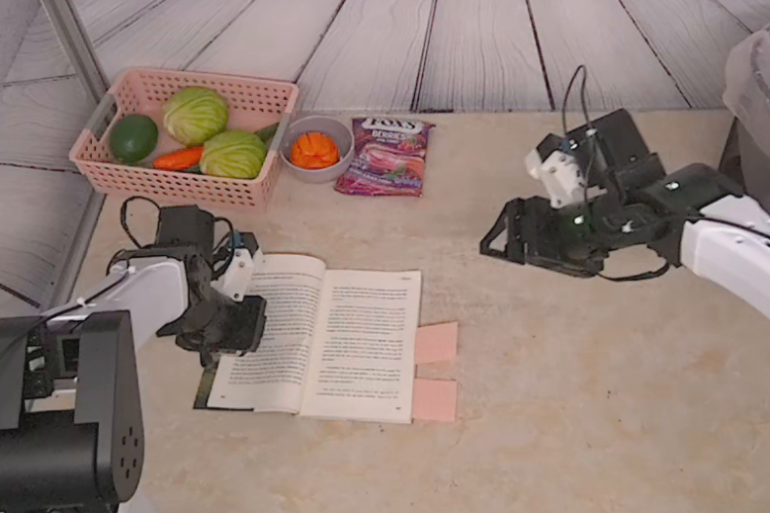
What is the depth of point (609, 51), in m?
1.18
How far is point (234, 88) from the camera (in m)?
1.19
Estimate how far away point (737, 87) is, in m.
0.98
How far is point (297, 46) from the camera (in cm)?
116.6
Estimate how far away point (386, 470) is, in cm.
87.0
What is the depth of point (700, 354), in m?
0.95
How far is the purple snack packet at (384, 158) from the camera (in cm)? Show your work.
Real size ≈ 11.7 cm
Opposite edges: (346, 154), (423, 161)
Apparent size = sqrt((423 - 346)^2 + (161 - 154)^2) = 77 px
Focal length ≈ 750 px
Depth = focal length * real size / apparent size = 750 * 11.7 / 77 = 114.0 cm
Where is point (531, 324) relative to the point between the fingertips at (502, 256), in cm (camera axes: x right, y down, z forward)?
5.3, 10.8, 14.6
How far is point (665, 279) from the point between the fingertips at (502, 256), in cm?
20.1
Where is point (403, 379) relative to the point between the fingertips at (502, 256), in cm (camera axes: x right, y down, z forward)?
-11.4, 16.1, 7.8
